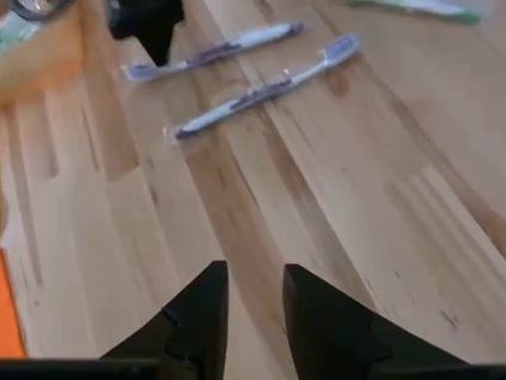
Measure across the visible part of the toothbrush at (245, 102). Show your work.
Actual size ≈ 19.2 cm
Edges: (179, 140), (357, 40)
Apparent size = √((357 − 179)² + (140 − 40)²) = 204 px
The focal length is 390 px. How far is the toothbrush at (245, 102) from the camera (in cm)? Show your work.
Distance from the camera = focal length × actual size / apparent size = 390 × 19.2 / 204 = 36.7 cm
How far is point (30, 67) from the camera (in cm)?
46.8
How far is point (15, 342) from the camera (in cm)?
36.9
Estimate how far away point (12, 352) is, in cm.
36.5
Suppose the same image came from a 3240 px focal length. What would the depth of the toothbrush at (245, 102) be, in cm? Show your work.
Distance from the camera = focal length × actual size / apparent size = 3240 × 19.2 / 204 = 304.9 cm
